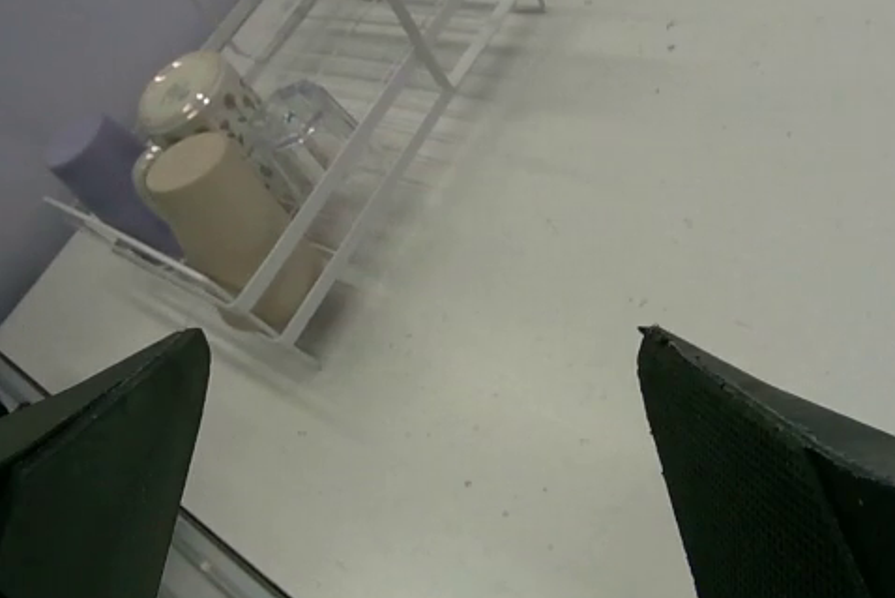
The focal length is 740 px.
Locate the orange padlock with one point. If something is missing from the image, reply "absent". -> absent
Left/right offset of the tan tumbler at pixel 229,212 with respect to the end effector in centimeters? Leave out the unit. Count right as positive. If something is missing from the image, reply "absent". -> -12.8
